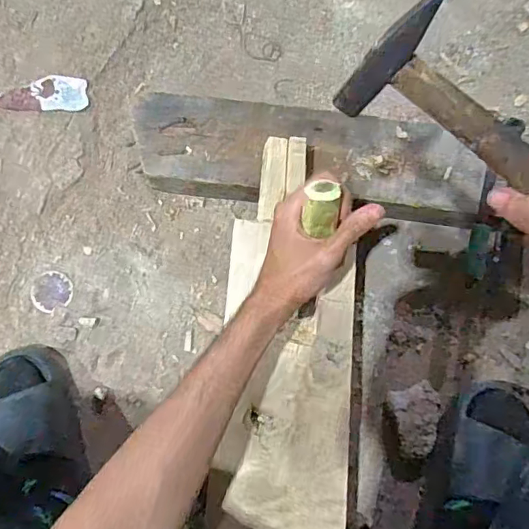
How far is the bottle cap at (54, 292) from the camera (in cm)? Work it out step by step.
Endpoints: (51, 270), (51, 314)
Physical size ≈ 5.8 cm
Size in pixels = 314 − 270 = 44 px
Focal length ≈ 510 px
Distance from the camera = focal length × physical size ÷ size in pixels = 510 × 5.8 ÷ 44 = 67.2 cm
